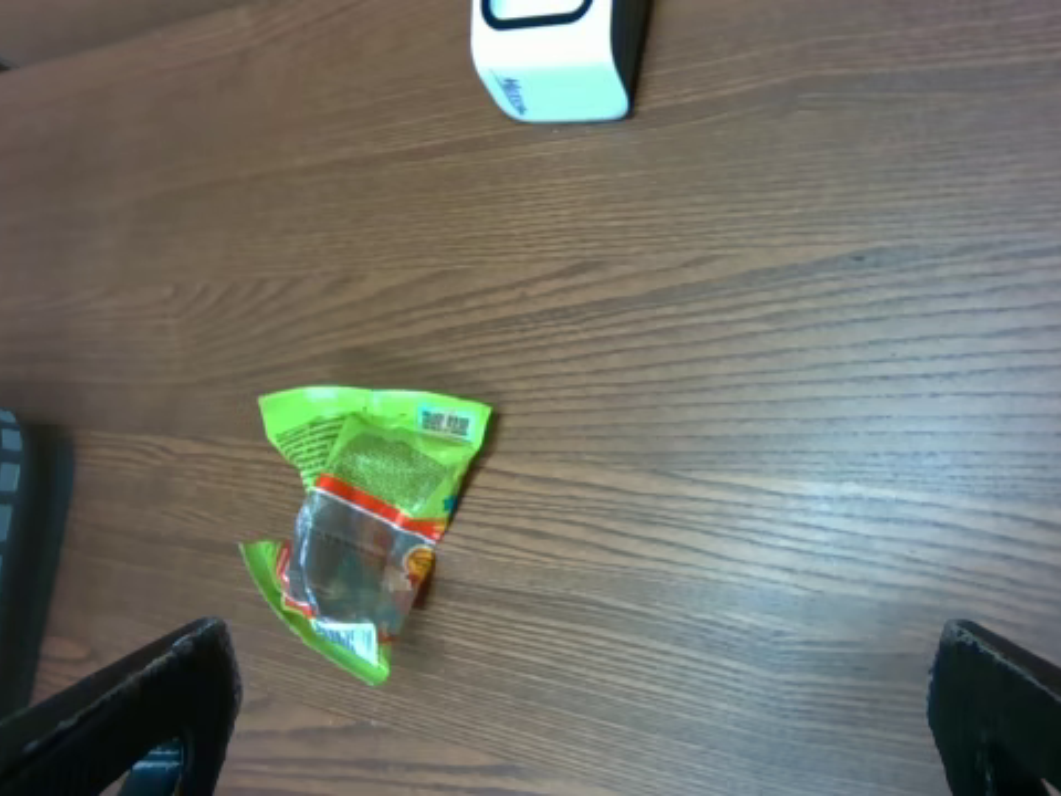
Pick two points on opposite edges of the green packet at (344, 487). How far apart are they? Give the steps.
True size ≈ 14.2 cm
Edge pixels: (288, 626), (383, 392)
Apparent size = √((383 − 288)² + (626 − 392)²) = 253 px
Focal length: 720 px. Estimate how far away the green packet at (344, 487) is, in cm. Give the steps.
Distance = focal length × true size ÷ apparent size = 720 × 14.2 ÷ 253 = 40.4 cm
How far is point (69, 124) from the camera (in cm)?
69.4
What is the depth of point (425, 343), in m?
0.464
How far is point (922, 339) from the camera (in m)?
0.344
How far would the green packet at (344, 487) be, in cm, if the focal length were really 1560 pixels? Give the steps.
Distance = focal length × true size ÷ apparent size = 1560 × 14.2 ÷ 253 = 87.6 cm
